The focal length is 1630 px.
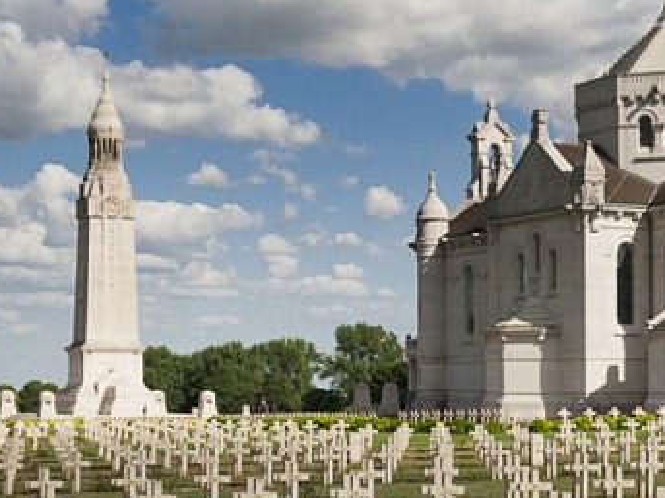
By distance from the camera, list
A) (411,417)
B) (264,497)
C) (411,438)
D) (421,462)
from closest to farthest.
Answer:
(264,497)
(421,462)
(411,438)
(411,417)

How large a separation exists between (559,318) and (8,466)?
46293 millimetres

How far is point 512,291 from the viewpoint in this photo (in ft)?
257

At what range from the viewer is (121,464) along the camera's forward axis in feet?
112

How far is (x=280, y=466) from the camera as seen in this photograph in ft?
114

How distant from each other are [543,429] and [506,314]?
23.6 m

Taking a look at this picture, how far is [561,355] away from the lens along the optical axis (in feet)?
240

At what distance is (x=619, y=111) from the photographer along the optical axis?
79.5 metres

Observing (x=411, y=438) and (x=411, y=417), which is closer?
(x=411, y=438)

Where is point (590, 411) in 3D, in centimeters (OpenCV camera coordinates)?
(1107, 699, 6937)

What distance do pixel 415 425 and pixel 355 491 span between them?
37692mm

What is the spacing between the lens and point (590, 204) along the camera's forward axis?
7284cm

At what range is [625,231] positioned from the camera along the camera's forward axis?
243ft

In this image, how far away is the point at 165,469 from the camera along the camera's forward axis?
1458 inches

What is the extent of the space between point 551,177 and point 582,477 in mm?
48697

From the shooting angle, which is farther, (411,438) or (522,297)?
(522,297)

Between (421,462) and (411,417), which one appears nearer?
(421,462)

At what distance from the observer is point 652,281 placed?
73469mm

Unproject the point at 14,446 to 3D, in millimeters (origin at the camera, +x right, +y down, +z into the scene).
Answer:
(-6269, 3906, 32326)

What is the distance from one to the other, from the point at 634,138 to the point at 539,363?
44.3 ft

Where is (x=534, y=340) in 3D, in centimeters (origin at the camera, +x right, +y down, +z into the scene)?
(908, 410, 7294)

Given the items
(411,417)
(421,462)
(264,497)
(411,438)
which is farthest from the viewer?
(411,417)

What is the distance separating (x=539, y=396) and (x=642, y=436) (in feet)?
83.7
